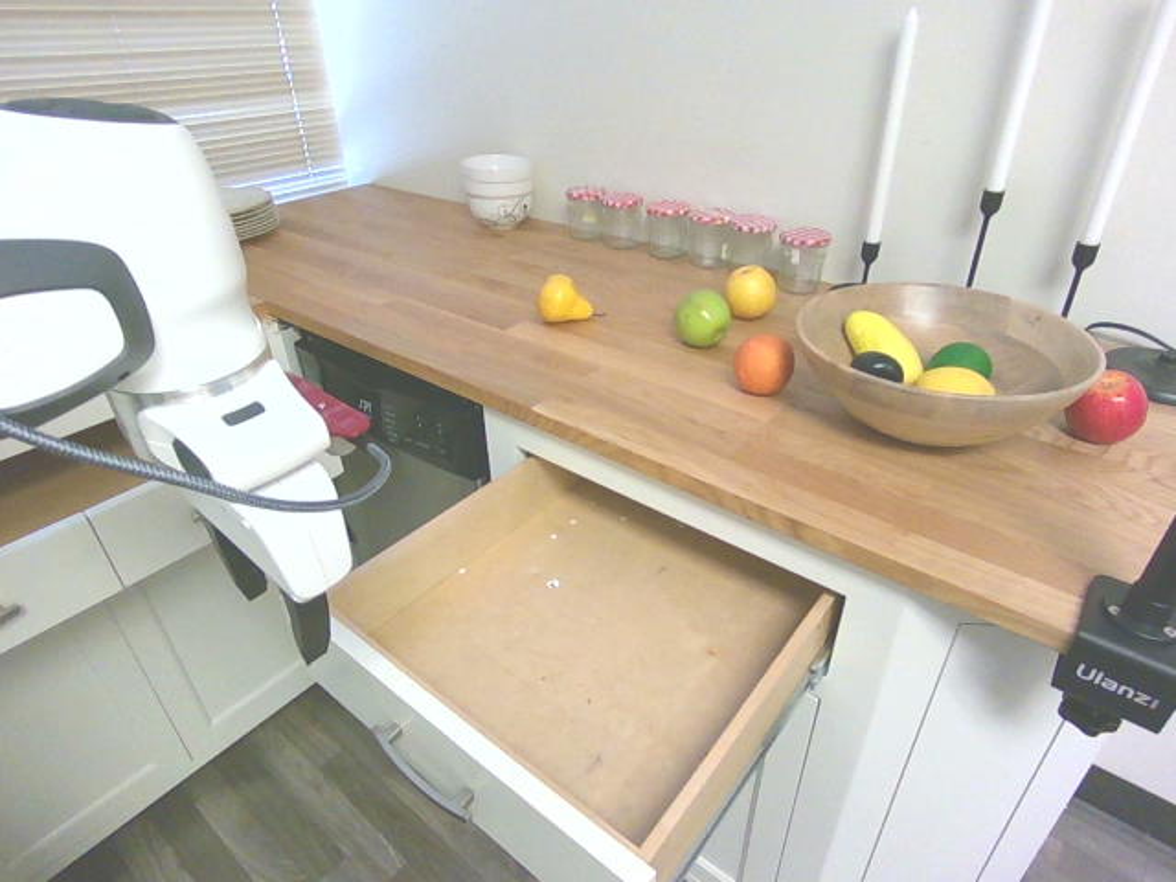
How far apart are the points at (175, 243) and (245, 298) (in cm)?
5.7
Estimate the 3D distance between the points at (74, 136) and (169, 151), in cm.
3.8
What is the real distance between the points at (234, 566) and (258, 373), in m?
0.194
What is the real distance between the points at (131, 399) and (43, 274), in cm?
9.3
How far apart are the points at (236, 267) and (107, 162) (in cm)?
7.6
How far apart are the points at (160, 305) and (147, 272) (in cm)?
1.7
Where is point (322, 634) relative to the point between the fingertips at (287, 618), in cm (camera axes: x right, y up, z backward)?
3.9, -0.3, 3.5
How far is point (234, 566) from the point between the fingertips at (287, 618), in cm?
5.4
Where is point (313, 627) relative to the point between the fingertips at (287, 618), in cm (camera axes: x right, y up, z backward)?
3.7, 0.5, 4.7
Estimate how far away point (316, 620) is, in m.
0.482
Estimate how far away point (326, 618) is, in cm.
48.8
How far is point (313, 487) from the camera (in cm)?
39.4
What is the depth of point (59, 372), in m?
0.312
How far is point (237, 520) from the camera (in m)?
0.424
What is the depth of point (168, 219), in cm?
33.9
